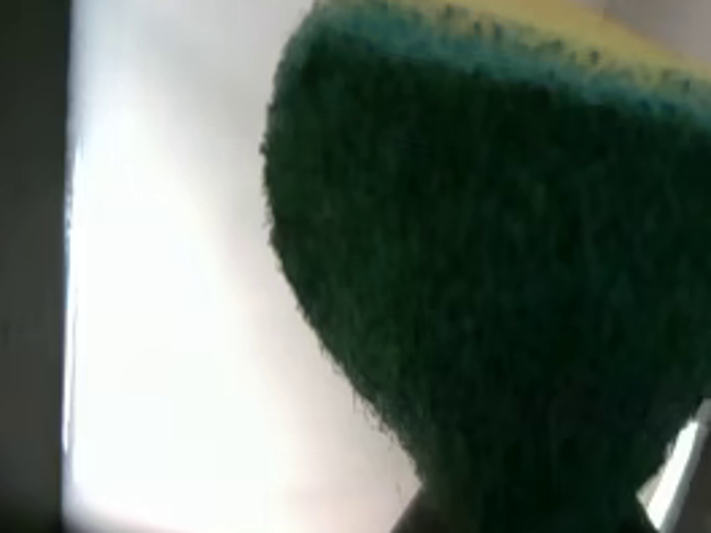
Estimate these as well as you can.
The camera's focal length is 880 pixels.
How far off is point (556,216) from whoever took this picture? 6.7 cm
Please tell me the depth of point (259,9) as seen from the camera. 20.2 cm
How far away from the viewer does point (302,445) sit? 25.5 cm
Say which is more distant from the camera: point (483,157) or point (176,36). point (176,36)
I'm trying to tell which is farther from the camera, point (130,337) or point (426,394). point (130,337)
What's the length of the vector from point (426,394) to point (259,9)? 14.8 cm
Between point (130,337) and point (556,216), how far is it? 19.8 cm
